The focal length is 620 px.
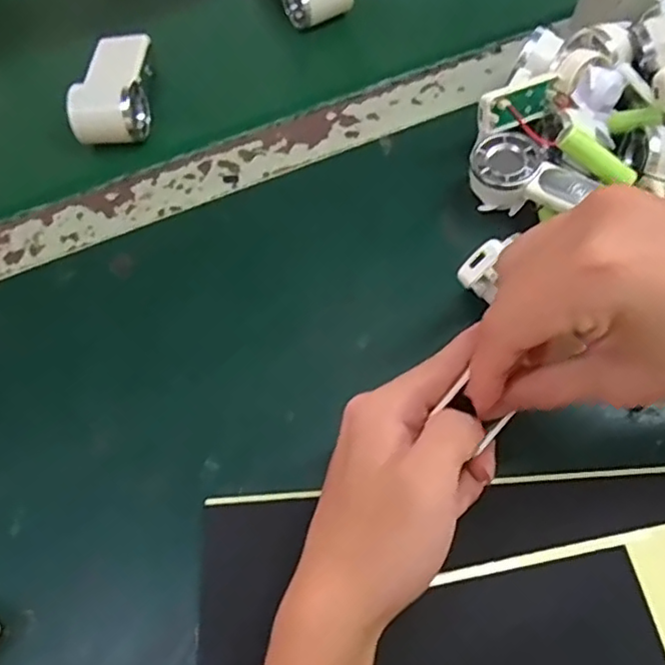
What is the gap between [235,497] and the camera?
1.049 feet

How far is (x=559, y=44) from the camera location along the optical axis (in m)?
0.399

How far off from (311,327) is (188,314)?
0.070 meters

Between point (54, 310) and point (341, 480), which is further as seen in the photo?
point (54, 310)

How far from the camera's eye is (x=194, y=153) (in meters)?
0.434

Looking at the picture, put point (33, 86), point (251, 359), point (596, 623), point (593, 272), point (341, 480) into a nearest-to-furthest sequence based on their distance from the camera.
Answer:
1. point (593, 272)
2. point (341, 480)
3. point (596, 623)
4. point (251, 359)
5. point (33, 86)

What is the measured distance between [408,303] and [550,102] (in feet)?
0.516

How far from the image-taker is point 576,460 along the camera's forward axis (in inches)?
12.45

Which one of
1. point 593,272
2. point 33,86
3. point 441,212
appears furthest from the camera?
point 33,86

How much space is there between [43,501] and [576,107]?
37.4 centimetres

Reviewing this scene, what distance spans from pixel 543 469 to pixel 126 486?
21.4 centimetres

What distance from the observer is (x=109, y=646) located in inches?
11.65

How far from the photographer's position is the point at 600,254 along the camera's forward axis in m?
0.200

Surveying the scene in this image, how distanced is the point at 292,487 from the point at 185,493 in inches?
2.17

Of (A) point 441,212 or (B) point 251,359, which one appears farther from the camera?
(A) point 441,212

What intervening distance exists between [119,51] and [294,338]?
0.266m

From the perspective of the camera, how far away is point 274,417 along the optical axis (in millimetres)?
336

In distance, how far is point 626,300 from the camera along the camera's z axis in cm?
20.1

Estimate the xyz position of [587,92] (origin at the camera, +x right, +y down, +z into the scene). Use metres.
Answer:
(0.152, -0.143, 0.370)

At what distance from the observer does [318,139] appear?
1.388ft

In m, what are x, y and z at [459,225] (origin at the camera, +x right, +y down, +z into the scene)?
(0.078, -0.065, 0.382)

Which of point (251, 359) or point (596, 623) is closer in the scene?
point (596, 623)

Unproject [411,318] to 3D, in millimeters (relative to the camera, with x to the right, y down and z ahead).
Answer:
(45, -8, 354)
